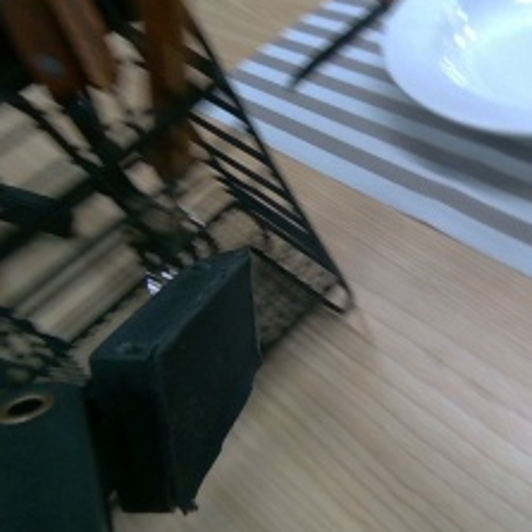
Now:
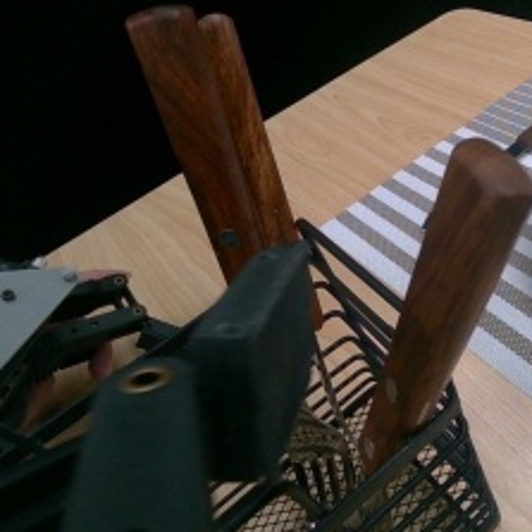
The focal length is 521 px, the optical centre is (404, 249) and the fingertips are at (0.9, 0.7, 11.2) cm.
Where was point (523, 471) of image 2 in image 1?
[378, 261]
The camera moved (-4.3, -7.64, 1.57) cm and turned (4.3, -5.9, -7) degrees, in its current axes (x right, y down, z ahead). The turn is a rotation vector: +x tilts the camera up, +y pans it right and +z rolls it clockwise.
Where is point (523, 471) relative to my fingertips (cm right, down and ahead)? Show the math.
Same point in image 1: (378, 261)
Lens distortion: small
Without the rotation = (378, 261) rotated by (-4.3, 5.9, 7) degrees = (428, 300)
Parallax in y = 300 - 471 = -171 px
Pixels from centre = 300 - 249 = 51 px
Depth = (focal length × move down - pixels from centre × move ahead) / parallax = (521 × (-7.64) - 51 × 1.57) / (-171) = (-3980.44 - 80.07) / (-171) = -4060.51 / (-171) = 23.7 cm
Right of the camera = (x - centre x) × depth / focal length = (523 - 404) × 23.7 / 521 = 5.4 cm
Down from the camera = (y - centre y) × depth / focal length = (471 - 249) × 23.7 / 521 = 10.1 cm
Offset = (right, down, depth) - fingertips = (5.4, 10.1, 23.7) - (0.9, 0.7, 11.2) = (4.5, 9.4, 12.5) cm
Would the fingertips close on that exact spot? no
